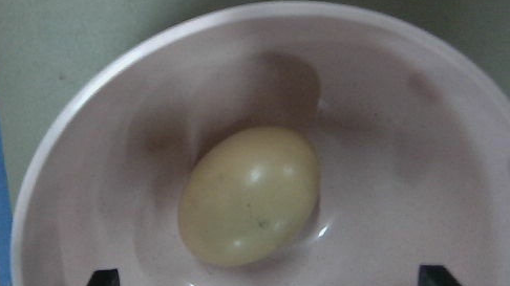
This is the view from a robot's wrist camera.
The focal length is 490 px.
(1) the egg, width
(in cm) Tell me briefly.
Solution: Around 5.6 centimeters across.
(2) Depth of the egg from the viewer? (in cm) Tell me briefly.
Solution: Looks like 16.5 centimeters.
